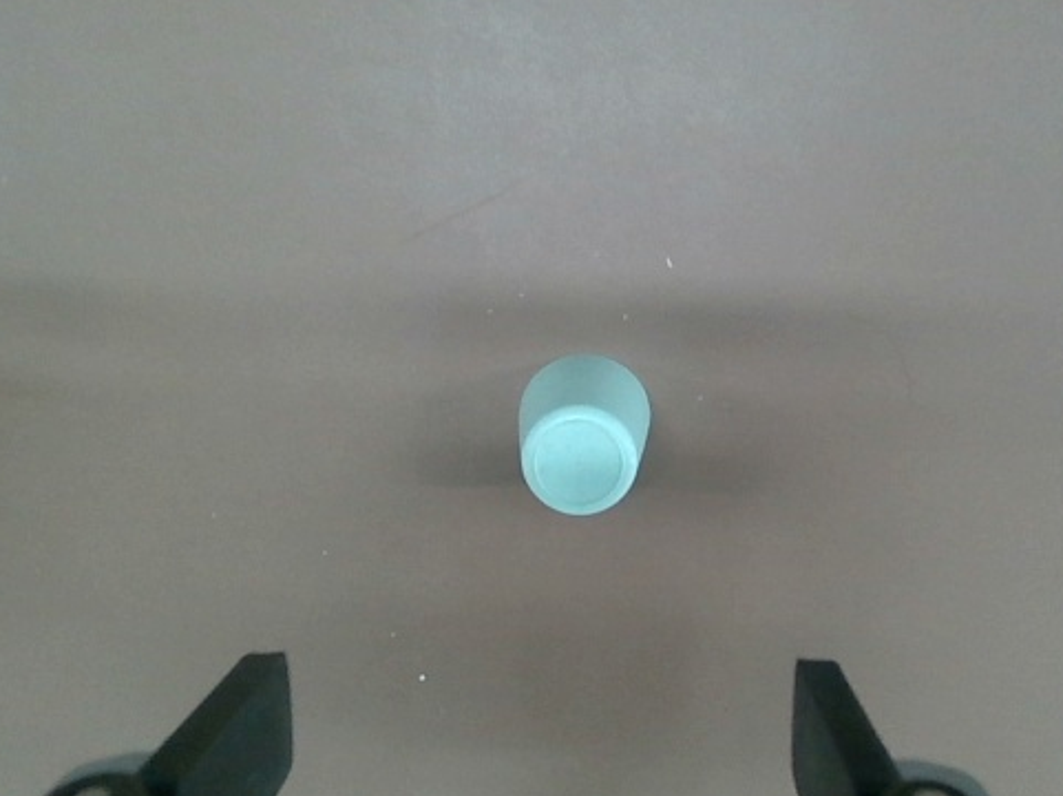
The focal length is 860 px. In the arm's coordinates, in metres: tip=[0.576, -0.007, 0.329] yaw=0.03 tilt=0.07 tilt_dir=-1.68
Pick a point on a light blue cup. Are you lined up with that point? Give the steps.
Light blue cup: pixel (584, 414)
Where the gripper would land: (585, 380)
Gap right in the image ≈ 0.000 m
Gap up in the image ≈ -0.009 m
Image right, in the arm's axes = (cos(yaw), sin(yaw)) = (cos(0.03), sin(0.03)) = (1.000, 0.030)
Image up, in the arm's axes = (-sin(yaw), cos(yaw)) = (-0.030, 1.000)
Move = gap right * image right + gap up * image up = 0.000 * (1.000, 0.030) + (-0.009) * (-0.030, 1.000) = (0.000, -0.009) m
Goal = tip + move = (0.576, -0.007) + (0.000, -0.009) = (0.576, -0.016) m
Length of the move = sqrt(0.000^2 + (-0.009)^2) = 0.009 m
Lined up (within 0.02 m)? 0.009 < 0.02, so yes
